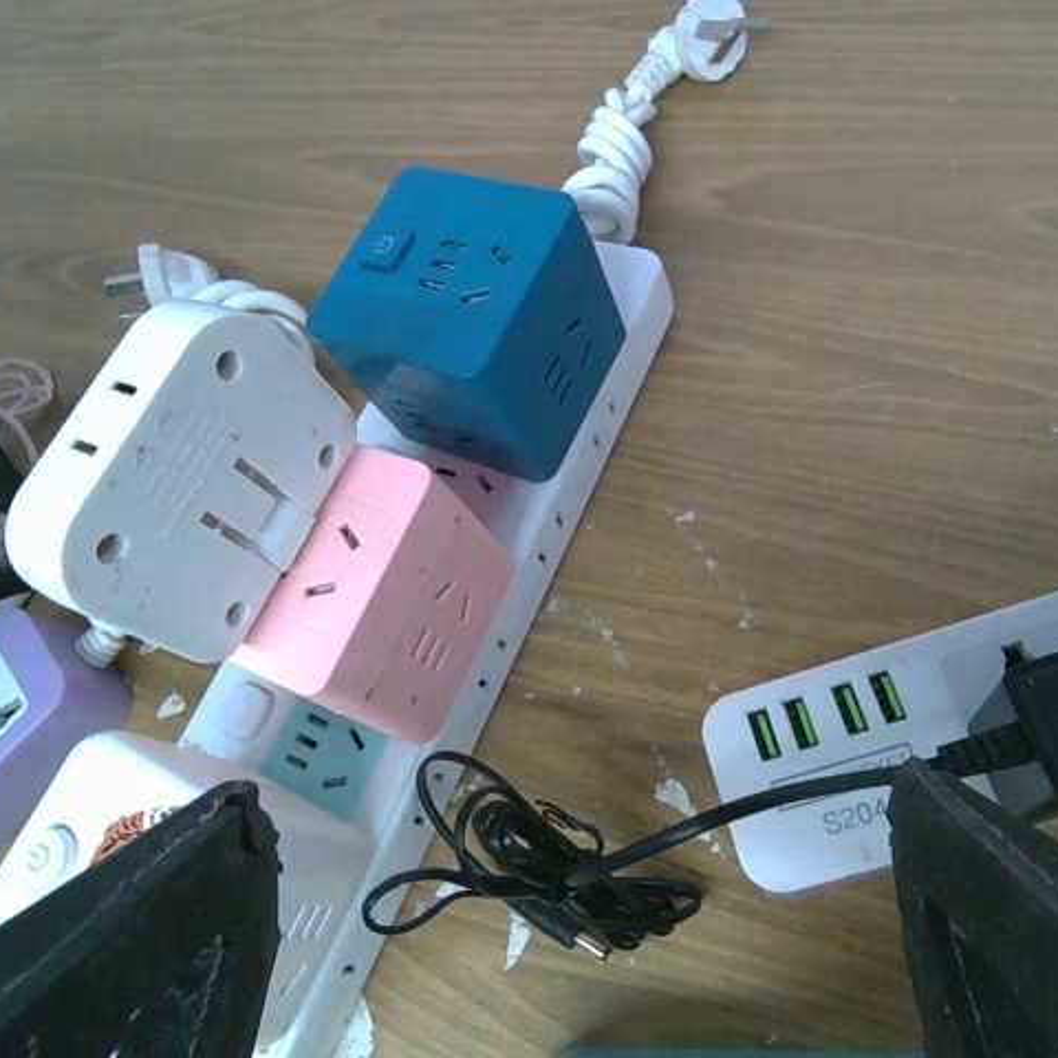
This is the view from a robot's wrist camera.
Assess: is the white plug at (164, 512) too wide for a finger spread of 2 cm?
Yes
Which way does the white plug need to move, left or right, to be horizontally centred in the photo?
right
